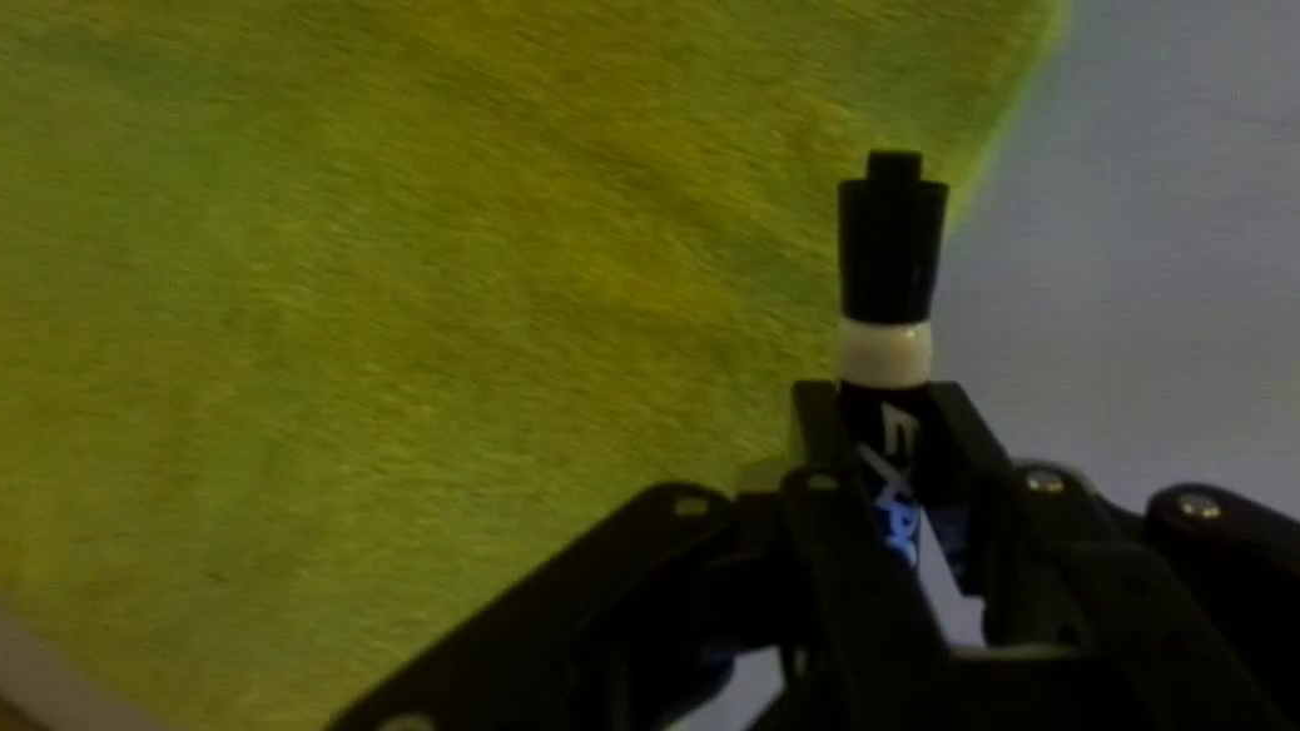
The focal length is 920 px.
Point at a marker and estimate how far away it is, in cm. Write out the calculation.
Position in the image: (891, 205)
Endpoints: (838, 353), (929, 360)
Size in pixels = √((929 - 838)² + (360 - 353)²) = 91 px
Physical size ≈ 1.6 cm
Depth = focal length × physical size / size in pixels = 920 × 1.6 / 91 = 16.2 cm
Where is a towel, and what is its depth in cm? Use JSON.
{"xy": [390, 130], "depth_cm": 22.8}
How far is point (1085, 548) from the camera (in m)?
0.105
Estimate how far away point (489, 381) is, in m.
0.231
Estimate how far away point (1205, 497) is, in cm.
12.0
